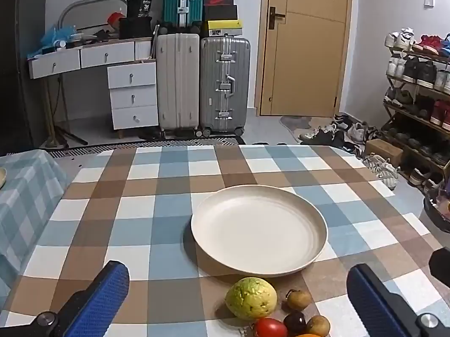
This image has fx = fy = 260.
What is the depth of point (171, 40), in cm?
149.9
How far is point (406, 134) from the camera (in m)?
1.504
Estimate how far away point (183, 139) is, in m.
1.846
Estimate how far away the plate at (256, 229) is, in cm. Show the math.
Actual size ≈ 19.7 cm
Edge pixels: (192, 216), (325, 243)
Size in the image = √((325 - 192)² + (243 - 216)²) = 136 px
Depth = focal length · actual size / size in the image = 260 · 19.7 / 136 = 37.7 cm
